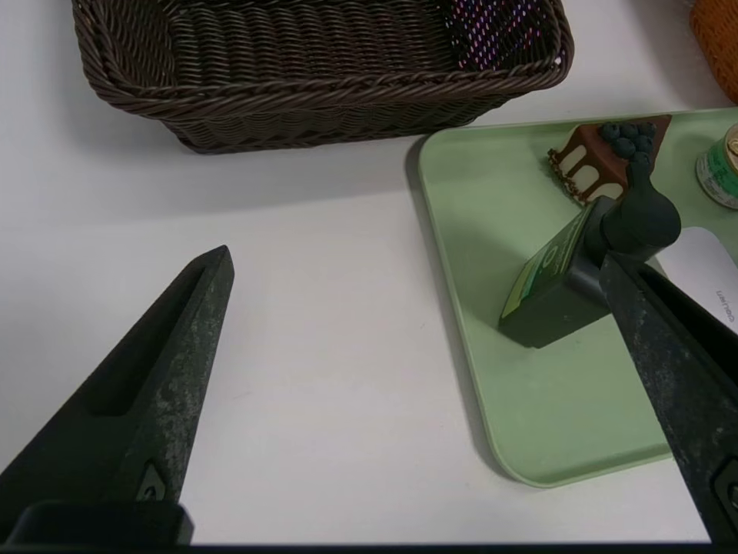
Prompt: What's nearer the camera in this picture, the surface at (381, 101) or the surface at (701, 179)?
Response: the surface at (381, 101)

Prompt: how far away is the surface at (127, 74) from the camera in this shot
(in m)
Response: 0.285 m

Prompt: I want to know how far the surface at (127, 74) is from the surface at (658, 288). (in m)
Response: 0.294 m

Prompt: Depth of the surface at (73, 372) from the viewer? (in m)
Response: 0.304 m

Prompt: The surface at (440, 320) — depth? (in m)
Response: 0.347 m

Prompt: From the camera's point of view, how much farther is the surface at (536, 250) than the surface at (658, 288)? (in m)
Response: 0.267 m

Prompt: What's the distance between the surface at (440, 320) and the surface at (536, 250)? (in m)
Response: 0.097 m

